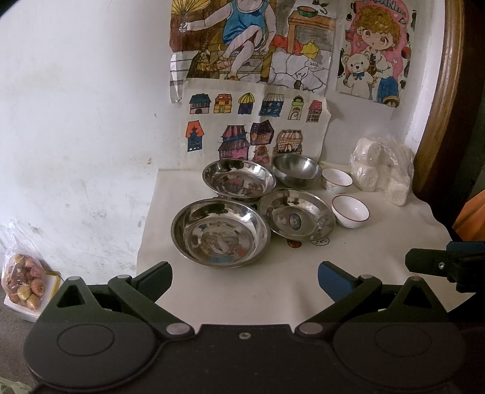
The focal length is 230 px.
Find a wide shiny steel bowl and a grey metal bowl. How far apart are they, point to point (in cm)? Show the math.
Wide shiny steel bowl: at (236, 179), depth ≈ 55.1 cm
Grey metal bowl: at (218, 233), depth ≈ 40.7 cm
Gap across the image ≈ 11.8 cm
Depth gap = 55.1 − 40.7 = 14.4 cm
Straight-line distance = √(gap across the image² + depth gap²) = √(11.8² + 14.4²) = 18.6 cm
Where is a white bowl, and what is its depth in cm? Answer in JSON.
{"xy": [344, 204], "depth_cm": 49.0}
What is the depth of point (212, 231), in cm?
40.8
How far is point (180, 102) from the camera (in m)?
0.472
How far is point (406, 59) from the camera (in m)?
0.442
